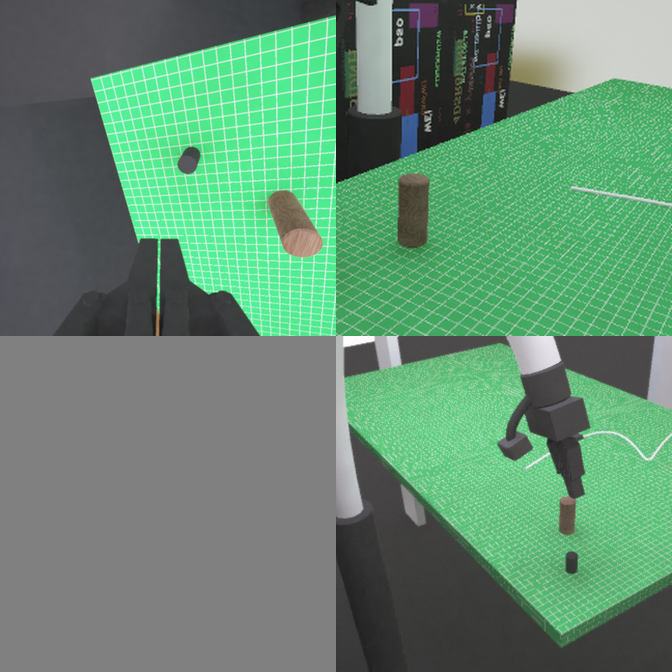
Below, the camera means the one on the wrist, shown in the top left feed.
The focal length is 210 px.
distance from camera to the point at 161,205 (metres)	0.263
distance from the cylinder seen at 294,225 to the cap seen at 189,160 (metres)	0.101
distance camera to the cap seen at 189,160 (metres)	0.197
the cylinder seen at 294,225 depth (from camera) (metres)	0.165
